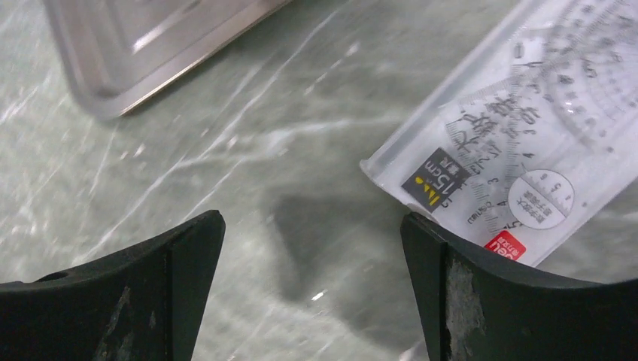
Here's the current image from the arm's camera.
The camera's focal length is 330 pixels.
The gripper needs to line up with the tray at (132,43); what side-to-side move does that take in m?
0.121 m left
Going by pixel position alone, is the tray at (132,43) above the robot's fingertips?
yes
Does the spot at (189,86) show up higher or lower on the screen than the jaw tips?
higher
